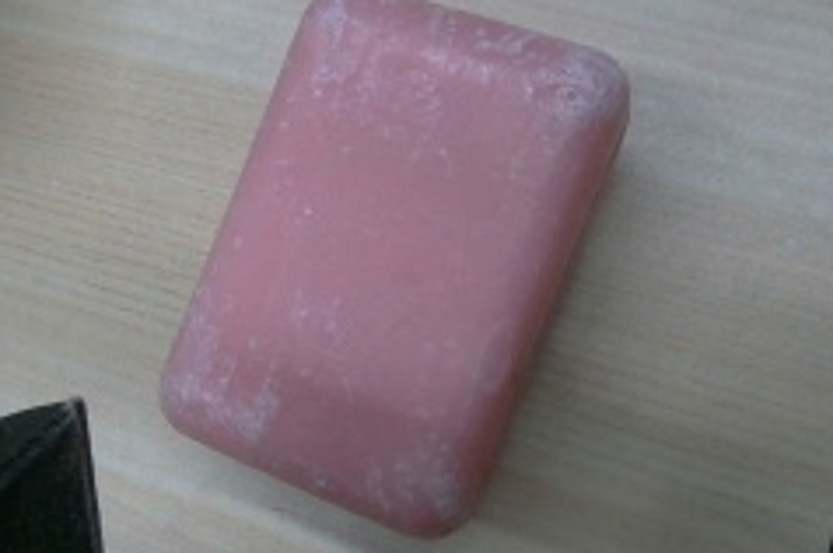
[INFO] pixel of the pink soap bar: <400, 257>
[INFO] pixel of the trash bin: Not visible
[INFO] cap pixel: Not in frame
